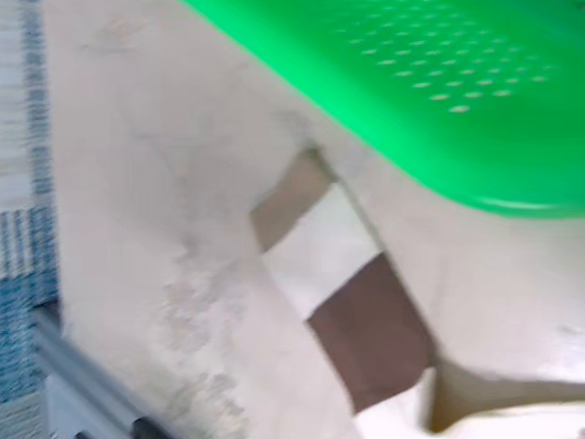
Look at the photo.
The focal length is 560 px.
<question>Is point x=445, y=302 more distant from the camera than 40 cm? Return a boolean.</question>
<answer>false</answer>
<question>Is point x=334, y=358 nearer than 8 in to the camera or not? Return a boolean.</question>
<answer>false</answer>
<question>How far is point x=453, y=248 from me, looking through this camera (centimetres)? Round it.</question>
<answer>27 cm</answer>
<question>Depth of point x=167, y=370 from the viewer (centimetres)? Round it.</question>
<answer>47 cm</answer>
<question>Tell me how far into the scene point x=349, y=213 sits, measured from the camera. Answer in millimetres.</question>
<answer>308 mm</answer>
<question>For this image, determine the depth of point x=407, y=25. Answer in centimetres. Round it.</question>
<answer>20 cm</answer>
